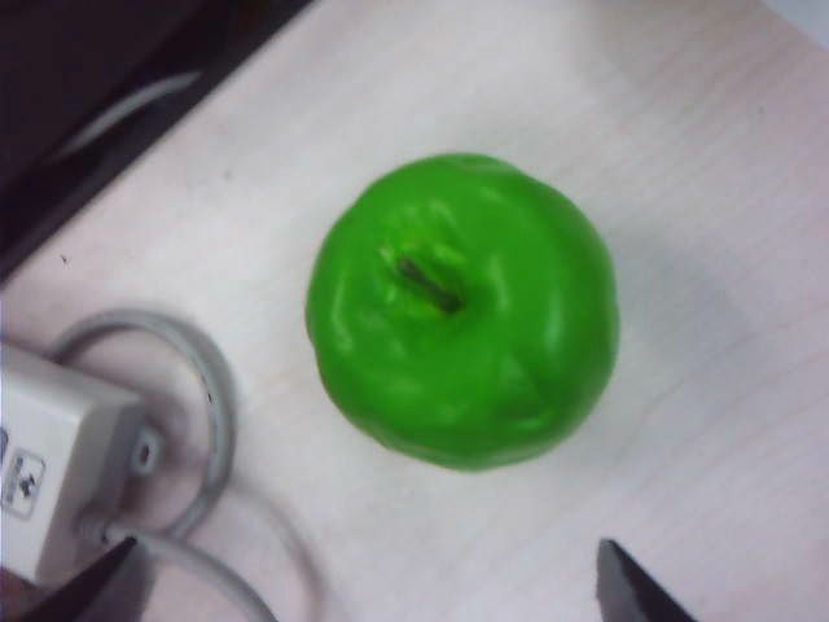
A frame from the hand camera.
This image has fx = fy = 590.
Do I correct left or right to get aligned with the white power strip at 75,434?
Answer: left
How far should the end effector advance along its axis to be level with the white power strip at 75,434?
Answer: approx. 7.1 centimetres
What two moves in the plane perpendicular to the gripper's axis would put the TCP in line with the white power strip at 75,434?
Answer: left: 9.6 centimetres / down: 3.9 centimetres
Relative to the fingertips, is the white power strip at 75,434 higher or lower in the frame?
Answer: higher
